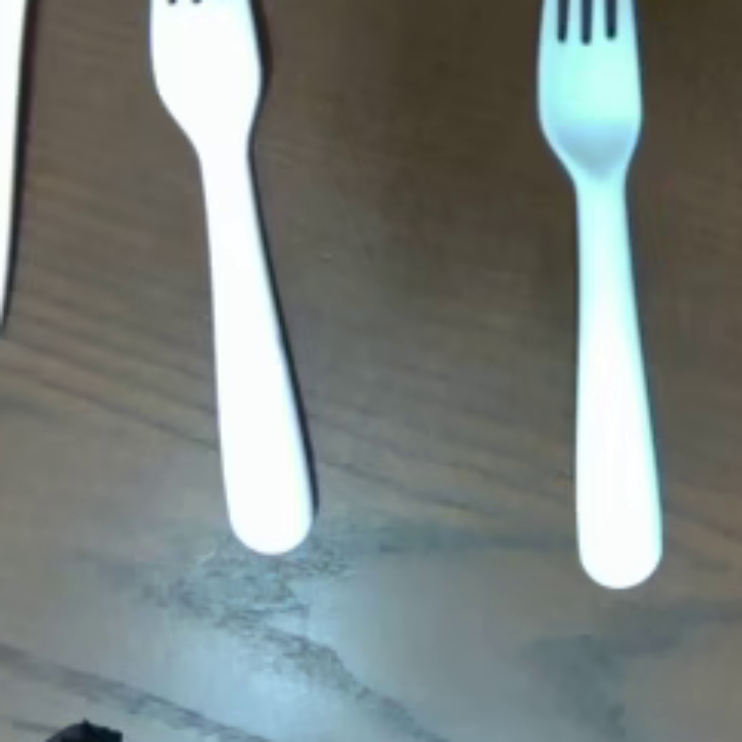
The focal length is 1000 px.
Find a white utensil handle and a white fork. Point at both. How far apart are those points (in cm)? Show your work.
White utensil handle: pixel (617, 421), depth ≈ 25.9 cm
White fork: pixel (590, 53), depth ≈ 24.3 cm
Difference across the image ≈ 9.0 cm
Depth difference = 25.9 − 24.3 = 1.6 cm
Distance = √(difference across the image² + depth difference²) = √(9.0² + 1.6²) = 9.1 cm
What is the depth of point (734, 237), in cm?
25.5
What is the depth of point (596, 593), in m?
0.267
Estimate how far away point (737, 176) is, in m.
0.253
